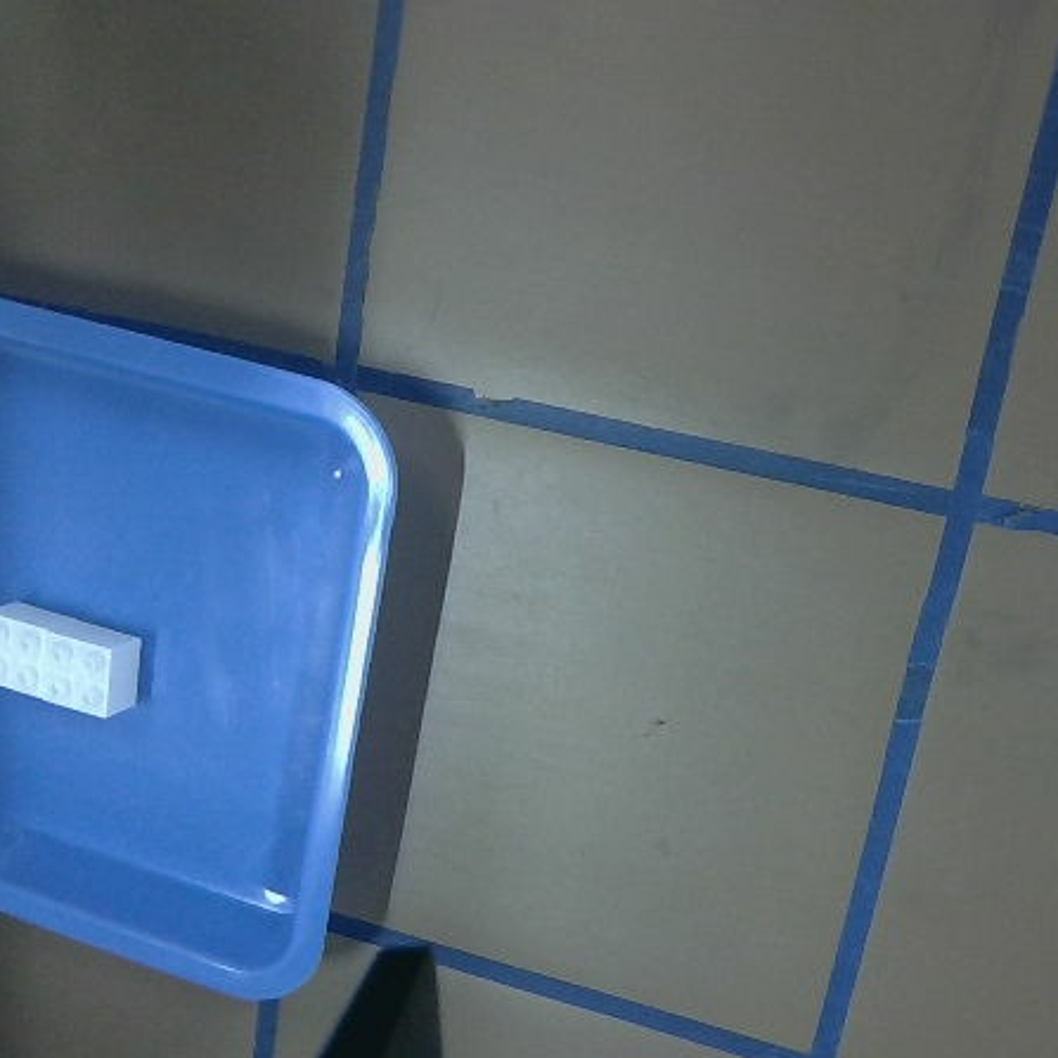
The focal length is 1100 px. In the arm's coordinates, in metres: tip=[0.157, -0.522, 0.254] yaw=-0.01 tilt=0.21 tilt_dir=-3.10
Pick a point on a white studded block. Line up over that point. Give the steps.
White studded block: at (50, 656)
Going straight down, the gripper lands at: (864, 634)
Offset right in the picture ~ -0.340 m
Offset up in the picture ~ -0.011 m
Picture right, in the arm's axes = (cos(yaw), sin(yaw)) = (cos(-0.01), sin(-0.01)) = (1.000, -0.010)
Picture up, in the arm's axes = (-sin(yaw), cos(yaw)) = (0.010, 1.000)
Move = offset right * picture right + offset up * picture up = -0.340 * (1.000, -0.010) + (-0.011) * (0.010, 1.000) = (-0.340, -0.008) m
Goal = tip + move = (0.157, -0.522) + (-0.340, -0.008) = (-0.183, -0.530) m
Length of the move = sqrt((-0.340)**2 + (-0.008)**2) = 0.340 m
Lined up before moving (within 0.02 m)? 0.340 >= 0.02, so no
